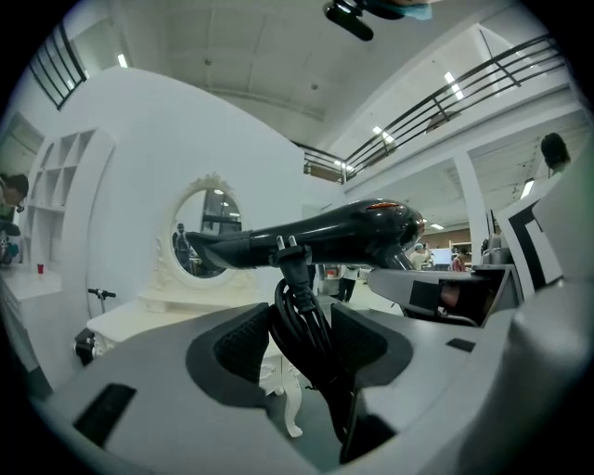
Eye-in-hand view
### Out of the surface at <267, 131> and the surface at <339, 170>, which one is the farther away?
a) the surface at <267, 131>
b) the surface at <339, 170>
b

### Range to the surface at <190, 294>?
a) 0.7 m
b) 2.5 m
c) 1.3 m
a

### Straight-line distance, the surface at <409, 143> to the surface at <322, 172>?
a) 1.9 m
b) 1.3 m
a

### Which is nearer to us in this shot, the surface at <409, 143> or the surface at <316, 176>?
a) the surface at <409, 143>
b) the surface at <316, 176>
a

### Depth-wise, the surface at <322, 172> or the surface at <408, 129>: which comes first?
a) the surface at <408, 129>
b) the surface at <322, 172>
a

